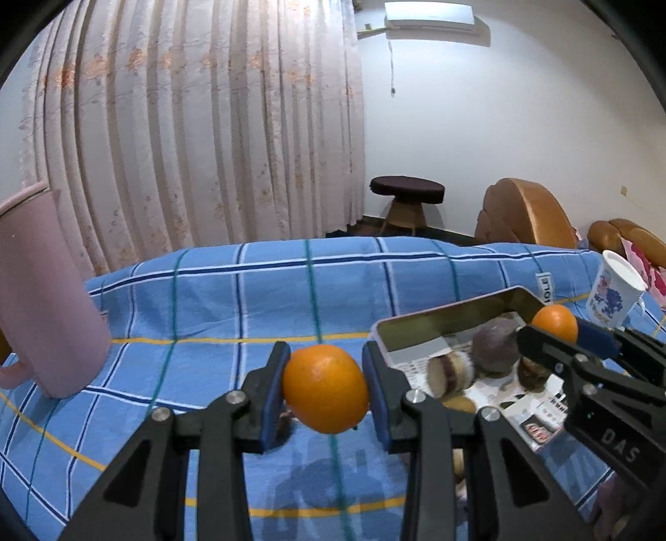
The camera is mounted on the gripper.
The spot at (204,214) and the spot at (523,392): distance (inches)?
46.2
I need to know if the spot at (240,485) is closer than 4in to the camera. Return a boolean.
true
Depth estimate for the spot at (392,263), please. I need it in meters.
0.261
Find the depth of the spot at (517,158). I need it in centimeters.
161.3
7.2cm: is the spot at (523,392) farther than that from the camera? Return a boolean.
true
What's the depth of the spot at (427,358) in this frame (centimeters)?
21.4
